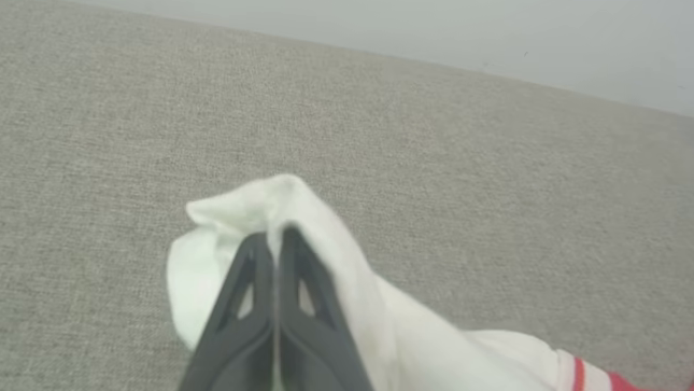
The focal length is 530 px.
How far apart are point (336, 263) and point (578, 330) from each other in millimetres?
154

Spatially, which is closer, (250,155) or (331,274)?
(331,274)

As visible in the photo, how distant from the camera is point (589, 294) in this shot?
8.94 inches

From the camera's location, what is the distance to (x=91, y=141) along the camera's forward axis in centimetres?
21.9

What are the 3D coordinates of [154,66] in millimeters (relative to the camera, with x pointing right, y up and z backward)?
(-110, 74, -292)

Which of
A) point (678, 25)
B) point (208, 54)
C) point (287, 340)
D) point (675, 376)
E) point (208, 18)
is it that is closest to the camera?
point (287, 340)

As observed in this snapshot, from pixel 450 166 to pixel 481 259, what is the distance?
0.216ft

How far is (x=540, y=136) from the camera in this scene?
0.334 metres

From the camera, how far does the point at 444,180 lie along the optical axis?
0.871 ft

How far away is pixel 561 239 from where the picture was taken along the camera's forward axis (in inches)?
9.89

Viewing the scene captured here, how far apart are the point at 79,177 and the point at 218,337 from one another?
15.7cm

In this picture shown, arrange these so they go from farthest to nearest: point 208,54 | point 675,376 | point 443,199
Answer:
1. point 208,54
2. point 443,199
3. point 675,376

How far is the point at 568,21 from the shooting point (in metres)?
0.579

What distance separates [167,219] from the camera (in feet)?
0.641

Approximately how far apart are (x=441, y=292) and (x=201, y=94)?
0.161 meters

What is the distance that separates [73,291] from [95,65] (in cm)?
15.9

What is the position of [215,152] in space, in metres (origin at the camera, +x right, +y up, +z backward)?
(-0.060, 0.020, -0.235)

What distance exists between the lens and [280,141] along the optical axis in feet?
0.837

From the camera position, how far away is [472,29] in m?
0.570

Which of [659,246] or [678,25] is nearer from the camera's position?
[659,246]

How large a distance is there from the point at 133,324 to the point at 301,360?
107mm

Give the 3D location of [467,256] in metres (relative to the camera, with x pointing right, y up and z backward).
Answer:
(0.049, -0.025, -0.224)

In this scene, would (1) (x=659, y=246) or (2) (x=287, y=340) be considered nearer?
(2) (x=287, y=340)
